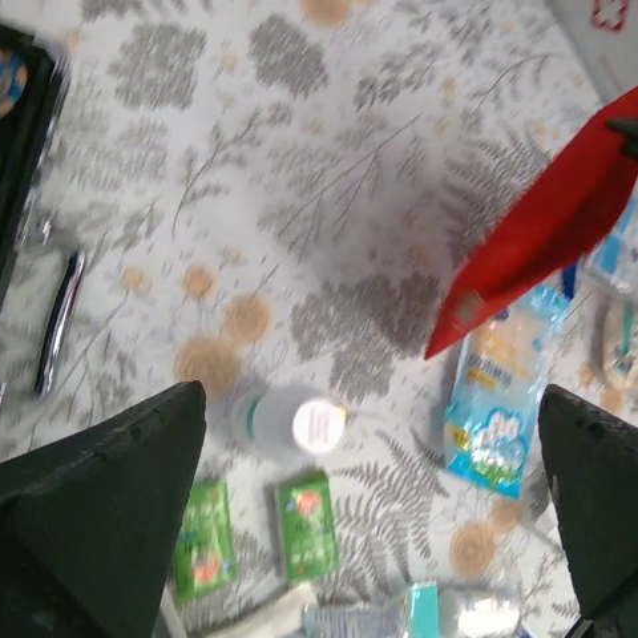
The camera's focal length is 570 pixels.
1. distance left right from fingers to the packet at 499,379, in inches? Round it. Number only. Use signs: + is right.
4
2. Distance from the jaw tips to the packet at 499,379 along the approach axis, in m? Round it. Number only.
0.17
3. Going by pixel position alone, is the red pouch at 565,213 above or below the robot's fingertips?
above
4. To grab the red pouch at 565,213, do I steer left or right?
right
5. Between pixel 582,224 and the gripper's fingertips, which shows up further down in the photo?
the gripper's fingertips
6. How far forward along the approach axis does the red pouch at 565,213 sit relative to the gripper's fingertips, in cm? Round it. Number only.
17
